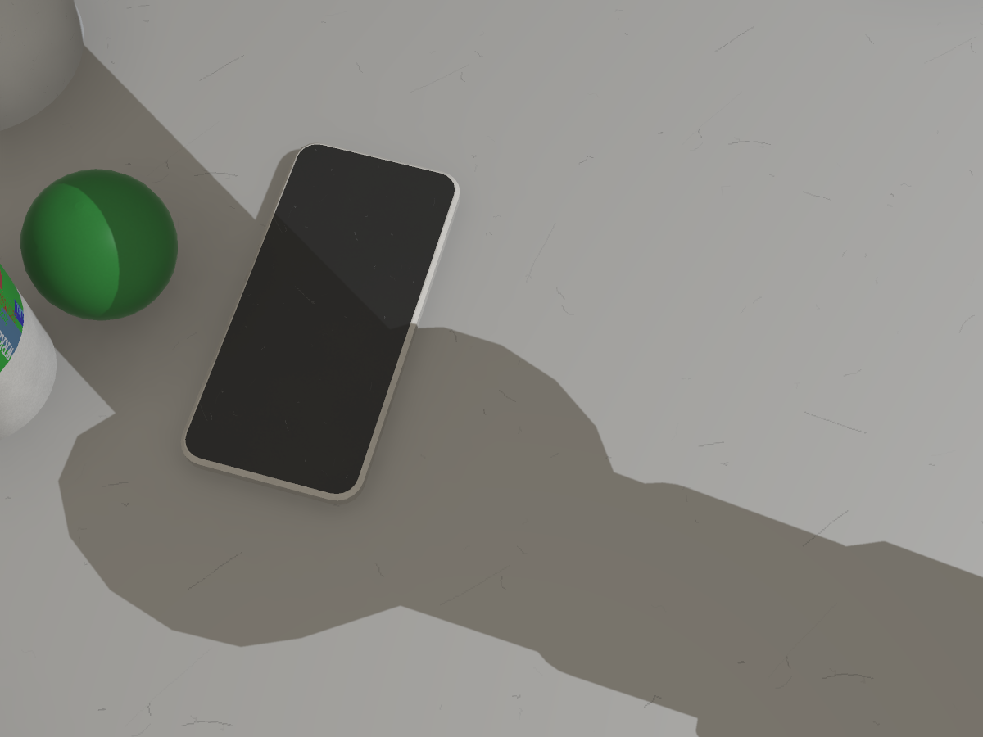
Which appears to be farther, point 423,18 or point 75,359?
point 423,18

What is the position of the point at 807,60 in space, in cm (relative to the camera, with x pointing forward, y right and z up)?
(56.6, 13.6, 13.3)

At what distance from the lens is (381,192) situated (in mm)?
527

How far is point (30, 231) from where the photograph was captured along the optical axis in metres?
0.47

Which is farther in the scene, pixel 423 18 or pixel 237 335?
pixel 423 18

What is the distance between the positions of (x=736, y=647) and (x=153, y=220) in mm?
260

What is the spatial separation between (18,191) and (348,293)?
5.80 inches

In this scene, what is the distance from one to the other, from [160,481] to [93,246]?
90 mm

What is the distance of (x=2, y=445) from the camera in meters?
0.49

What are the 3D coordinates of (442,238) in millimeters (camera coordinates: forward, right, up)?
(520, -19, 51)

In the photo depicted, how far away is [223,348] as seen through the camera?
0.50 metres

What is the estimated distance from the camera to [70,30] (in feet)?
1.80

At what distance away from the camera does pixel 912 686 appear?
455 mm

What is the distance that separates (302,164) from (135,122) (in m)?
0.08

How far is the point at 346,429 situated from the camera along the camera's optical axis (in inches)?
19.09

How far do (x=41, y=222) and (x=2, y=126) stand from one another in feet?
0.33

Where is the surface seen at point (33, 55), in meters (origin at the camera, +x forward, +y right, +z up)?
(0.528, -0.185, 0.126)

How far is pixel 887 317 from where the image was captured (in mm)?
515

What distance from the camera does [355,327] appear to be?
50.2 cm

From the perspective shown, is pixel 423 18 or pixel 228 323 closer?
pixel 228 323

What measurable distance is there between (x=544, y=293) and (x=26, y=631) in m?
0.23
